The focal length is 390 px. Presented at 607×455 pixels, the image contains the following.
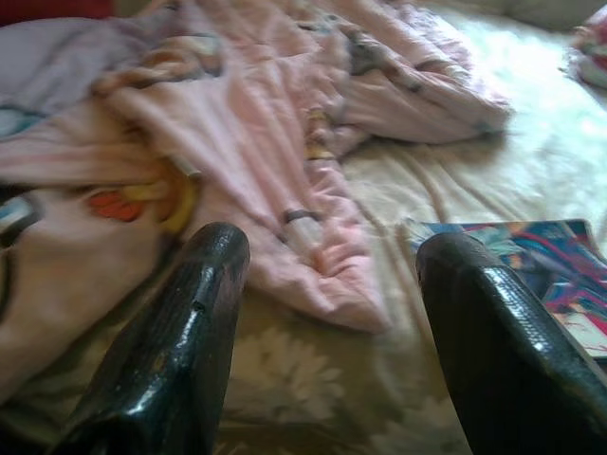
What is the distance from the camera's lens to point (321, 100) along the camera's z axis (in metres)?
0.46

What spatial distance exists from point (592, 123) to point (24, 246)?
89.8 cm

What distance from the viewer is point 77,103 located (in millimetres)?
398

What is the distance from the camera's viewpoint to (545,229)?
40.9cm

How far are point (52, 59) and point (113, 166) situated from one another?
9.27 inches

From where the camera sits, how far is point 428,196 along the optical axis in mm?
455

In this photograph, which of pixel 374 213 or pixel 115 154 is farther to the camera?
pixel 374 213

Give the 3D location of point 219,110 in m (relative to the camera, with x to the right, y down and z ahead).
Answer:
(-0.084, -0.116, 0.384)

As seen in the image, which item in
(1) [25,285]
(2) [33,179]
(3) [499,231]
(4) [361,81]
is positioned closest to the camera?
(1) [25,285]

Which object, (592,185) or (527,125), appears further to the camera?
(527,125)

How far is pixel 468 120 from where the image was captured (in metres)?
0.54

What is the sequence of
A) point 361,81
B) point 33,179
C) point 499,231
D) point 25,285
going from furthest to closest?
point 361,81 → point 499,231 → point 33,179 → point 25,285

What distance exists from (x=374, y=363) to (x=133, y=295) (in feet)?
0.65

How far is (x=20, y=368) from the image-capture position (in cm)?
26.5

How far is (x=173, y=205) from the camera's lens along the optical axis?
302 mm

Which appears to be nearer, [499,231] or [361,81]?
[499,231]

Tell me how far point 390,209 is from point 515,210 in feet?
0.55

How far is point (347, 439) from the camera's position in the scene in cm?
31.5

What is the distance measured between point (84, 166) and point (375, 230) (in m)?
0.27

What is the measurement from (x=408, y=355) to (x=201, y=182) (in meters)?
0.21

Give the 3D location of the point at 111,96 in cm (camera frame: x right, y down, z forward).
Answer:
(-18.6, -12.6, 37.0)

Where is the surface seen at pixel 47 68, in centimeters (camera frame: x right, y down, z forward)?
(-29.6, -18.3, 44.3)

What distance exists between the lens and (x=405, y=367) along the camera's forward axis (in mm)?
303
